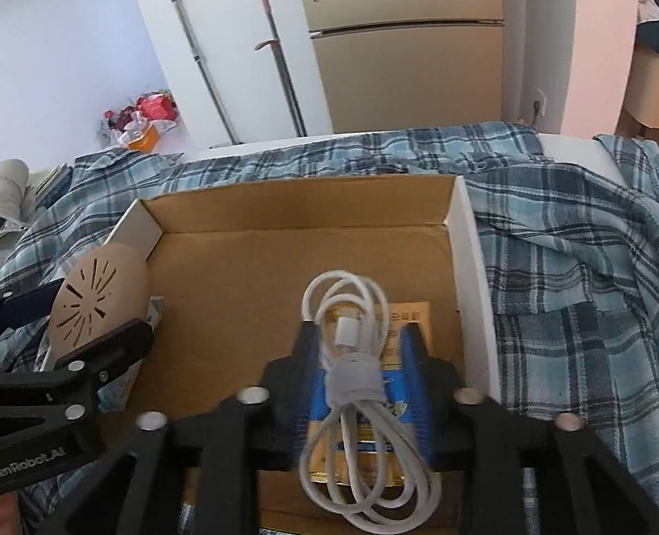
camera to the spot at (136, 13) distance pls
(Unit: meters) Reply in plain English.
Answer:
The spot at (136, 13) sits about 2.085 m away.
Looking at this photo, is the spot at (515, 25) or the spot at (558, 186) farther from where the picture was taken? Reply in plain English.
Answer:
Probably the spot at (515, 25).
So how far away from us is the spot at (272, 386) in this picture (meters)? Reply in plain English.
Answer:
The spot at (272, 386) sits about 0.081 m away.
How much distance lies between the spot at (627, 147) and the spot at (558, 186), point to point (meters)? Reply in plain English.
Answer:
Straight line: 0.130 m.
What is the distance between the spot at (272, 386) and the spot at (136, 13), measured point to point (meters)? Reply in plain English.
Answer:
Estimated: 3.568 m.
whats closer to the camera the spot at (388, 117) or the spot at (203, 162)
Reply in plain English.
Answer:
I'd say the spot at (203, 162).
